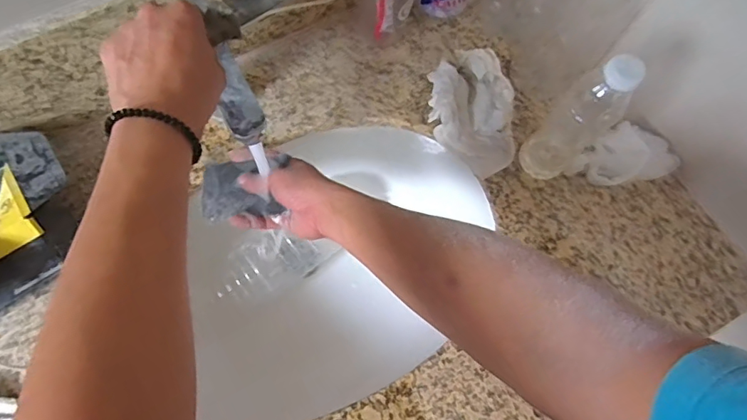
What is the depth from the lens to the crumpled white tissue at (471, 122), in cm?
59.4
